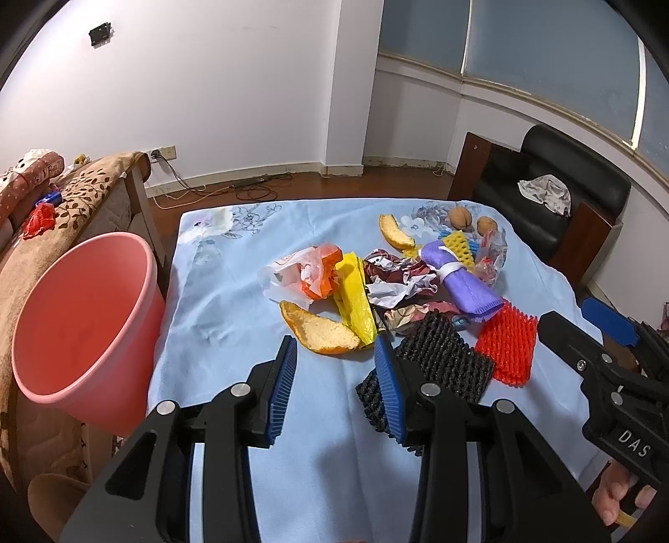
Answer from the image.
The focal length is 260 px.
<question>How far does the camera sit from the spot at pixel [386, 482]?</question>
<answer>12.7 centimetres</answer>
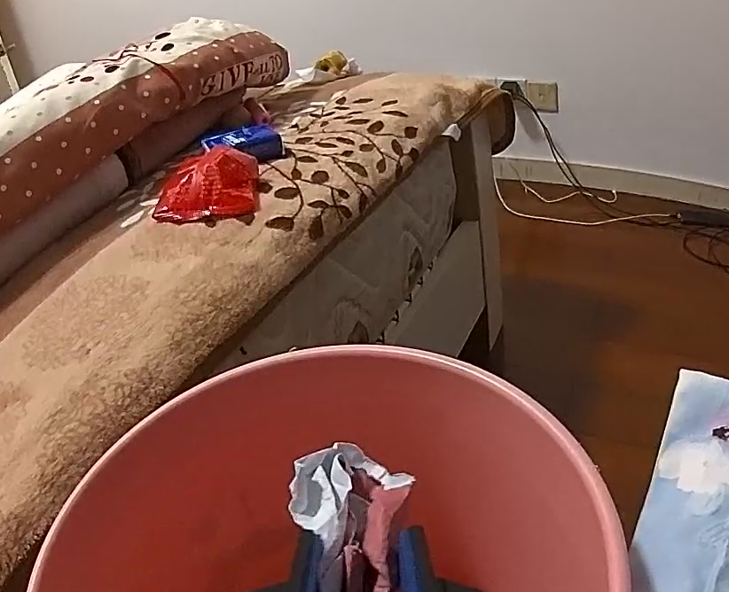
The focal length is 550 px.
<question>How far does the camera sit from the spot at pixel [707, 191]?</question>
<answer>134.2 centimetres</answer>
